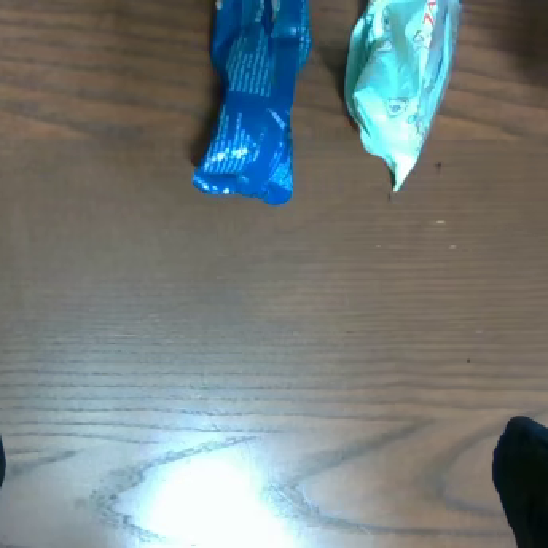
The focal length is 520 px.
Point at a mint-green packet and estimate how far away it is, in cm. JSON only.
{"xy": [407, 27], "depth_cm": 27.8}
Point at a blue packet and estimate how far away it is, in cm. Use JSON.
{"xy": [262, 45], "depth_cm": 27.4}
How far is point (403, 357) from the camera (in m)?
0.33
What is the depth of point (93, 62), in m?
0.29
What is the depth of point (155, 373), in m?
0.30
